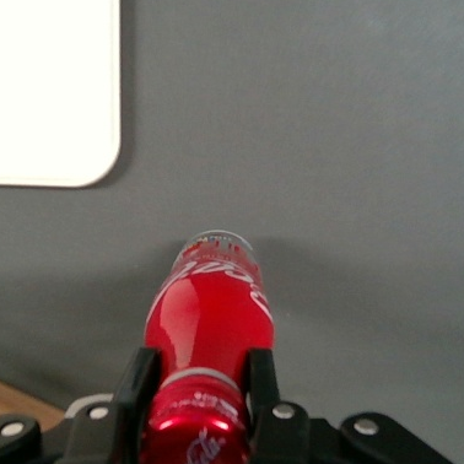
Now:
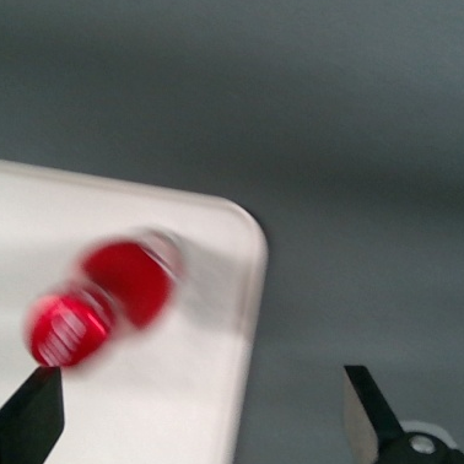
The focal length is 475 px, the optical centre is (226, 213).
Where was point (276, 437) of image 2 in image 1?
[175, 51]
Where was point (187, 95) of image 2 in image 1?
out of view
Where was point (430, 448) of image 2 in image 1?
on the gripper
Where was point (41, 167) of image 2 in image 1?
out of view
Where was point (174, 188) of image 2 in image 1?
out of view
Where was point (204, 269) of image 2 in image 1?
out of view
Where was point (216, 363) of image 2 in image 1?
out of view
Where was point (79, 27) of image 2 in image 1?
out of view
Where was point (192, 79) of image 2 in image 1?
out of view
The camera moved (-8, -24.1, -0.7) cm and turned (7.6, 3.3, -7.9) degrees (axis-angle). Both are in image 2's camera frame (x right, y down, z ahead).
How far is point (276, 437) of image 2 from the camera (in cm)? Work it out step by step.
Match in image 1: (175, 51)
Lens distortion: small
Without the rotation = (175, 51) rotated by (-7.6, -3.3, 7.9) degrees = (167, 111)
Parallax in y = 111 − 437 = -326 px
Pixels from centre = 111 − 213 = -102 px
Depth = (focal length × move down − pixels from centre × move ahead) / parallax = (475 × (-24.1) − (-102) × (-0.7)) / (-326) = (-11447.5 − 71.4) / (-326) = -11518.9 / (-326) = 35.3 cm
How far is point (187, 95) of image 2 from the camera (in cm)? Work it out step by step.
Match in image 1: out of view, so can't triangulate
Depth ≈ 35.2 cm
